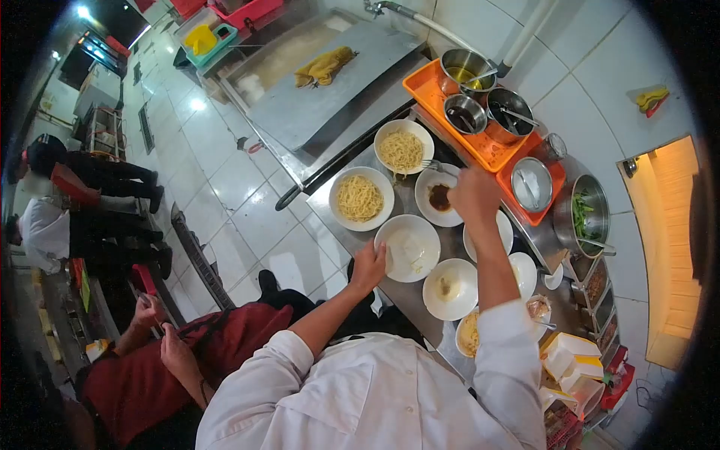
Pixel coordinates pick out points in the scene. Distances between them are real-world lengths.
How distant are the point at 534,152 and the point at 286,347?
0.74 meters

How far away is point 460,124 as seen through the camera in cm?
50.4

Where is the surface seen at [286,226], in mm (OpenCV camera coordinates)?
(-459, -1, 1504)

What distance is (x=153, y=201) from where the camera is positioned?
63.31 inches

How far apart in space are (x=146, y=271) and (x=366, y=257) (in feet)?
6.79

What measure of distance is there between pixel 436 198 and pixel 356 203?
0.22 m

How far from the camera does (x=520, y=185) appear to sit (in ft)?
1.51

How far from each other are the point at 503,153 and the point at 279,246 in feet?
4.53

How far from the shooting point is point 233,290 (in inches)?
57.44

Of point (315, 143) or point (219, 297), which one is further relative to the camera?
point (219, 297)

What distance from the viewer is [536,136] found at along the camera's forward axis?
44.6 centimetres

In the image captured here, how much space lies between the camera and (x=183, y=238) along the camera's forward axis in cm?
152.6

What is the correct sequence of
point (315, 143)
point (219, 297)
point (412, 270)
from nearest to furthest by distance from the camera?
1. point (412, 270)
2. point (315, 143)
3. point (219, 297)

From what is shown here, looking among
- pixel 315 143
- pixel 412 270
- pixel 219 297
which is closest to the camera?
pixel 412 270

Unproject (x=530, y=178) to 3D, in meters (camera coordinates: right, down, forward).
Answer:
(0.449, -0.123, 0.457)

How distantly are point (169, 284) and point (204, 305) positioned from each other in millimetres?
448

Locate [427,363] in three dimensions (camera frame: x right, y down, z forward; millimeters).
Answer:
(131, 248, 351)

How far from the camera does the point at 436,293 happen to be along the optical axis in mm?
567

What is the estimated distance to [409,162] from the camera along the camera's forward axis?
0.57 metres

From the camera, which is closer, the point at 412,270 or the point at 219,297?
the point at 412,270

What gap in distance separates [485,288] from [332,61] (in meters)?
0.69

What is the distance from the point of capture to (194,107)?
1710 mm
